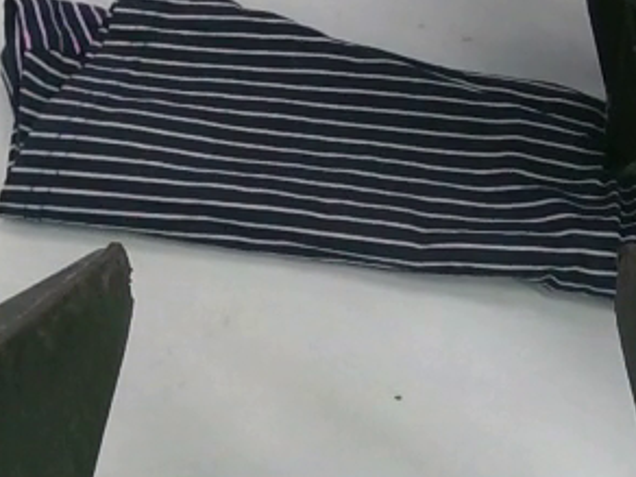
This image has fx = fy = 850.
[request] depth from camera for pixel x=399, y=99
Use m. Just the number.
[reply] 0.320
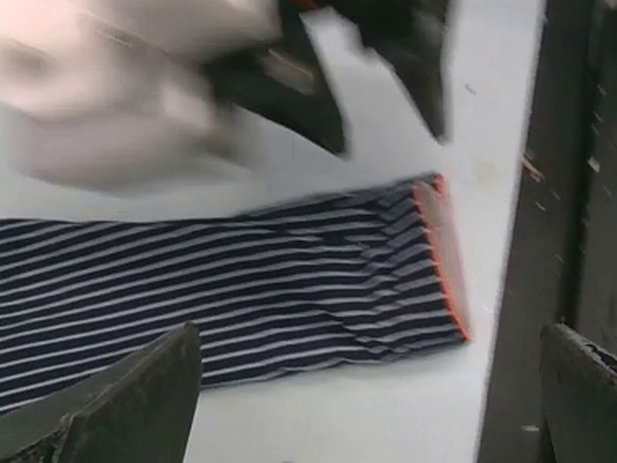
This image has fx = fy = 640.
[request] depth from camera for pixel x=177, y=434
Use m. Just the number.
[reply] 0.136
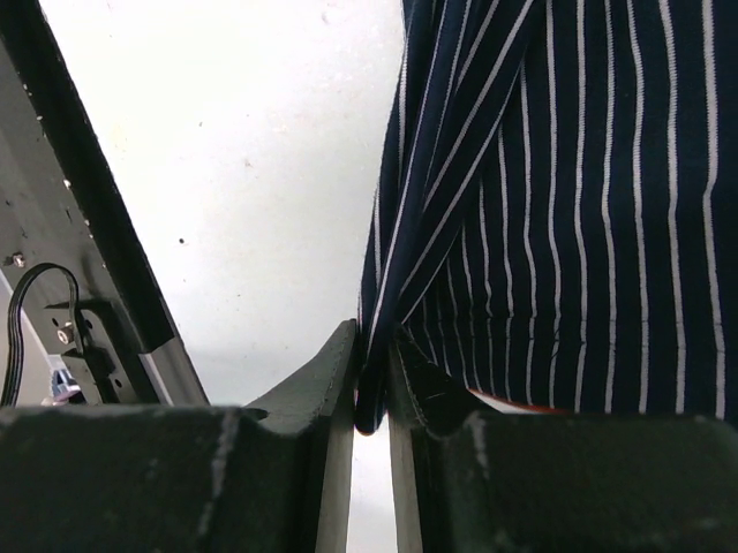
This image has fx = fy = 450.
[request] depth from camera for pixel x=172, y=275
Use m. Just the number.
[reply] 0.218
